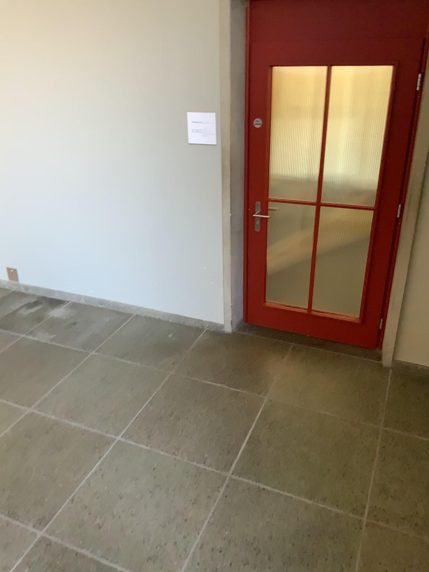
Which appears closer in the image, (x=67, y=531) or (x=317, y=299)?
(x=67, y=531)

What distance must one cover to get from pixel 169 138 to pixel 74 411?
1.99 m

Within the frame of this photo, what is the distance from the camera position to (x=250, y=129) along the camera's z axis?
329cm

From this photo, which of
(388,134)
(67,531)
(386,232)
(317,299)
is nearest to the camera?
(67,531)

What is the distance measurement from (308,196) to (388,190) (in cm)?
54

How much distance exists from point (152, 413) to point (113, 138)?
2.03 metres

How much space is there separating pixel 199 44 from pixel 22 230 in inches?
95.0

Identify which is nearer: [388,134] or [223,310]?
[388,134]

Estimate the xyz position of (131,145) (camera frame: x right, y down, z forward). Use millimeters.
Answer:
(-612, -1007, 3545)

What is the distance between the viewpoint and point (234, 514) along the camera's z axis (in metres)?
2.39

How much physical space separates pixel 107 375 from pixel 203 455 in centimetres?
104

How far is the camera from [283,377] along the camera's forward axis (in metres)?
3.34

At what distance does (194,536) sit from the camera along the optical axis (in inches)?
90.0

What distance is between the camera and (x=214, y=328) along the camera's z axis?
3.91 meters

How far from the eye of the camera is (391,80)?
9.26 feet

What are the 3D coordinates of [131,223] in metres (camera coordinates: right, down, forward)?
(-0.67, -0.46, 3.86)

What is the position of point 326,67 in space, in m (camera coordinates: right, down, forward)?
(0.70, -1.32, 2.93)

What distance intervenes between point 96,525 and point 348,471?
1358 millimetres

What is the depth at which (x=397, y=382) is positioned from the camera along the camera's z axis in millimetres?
3252

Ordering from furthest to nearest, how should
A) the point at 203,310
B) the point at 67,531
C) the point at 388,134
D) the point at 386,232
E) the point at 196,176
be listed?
1. the point at 203,310
2. the point at 196,176
3. the point at 386,232
4. the point at 388,134
5. the point at 67,531

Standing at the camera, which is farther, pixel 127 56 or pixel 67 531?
pixel 127 56

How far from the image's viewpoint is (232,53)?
3047 mm

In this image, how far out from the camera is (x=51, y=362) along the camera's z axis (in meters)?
3.58
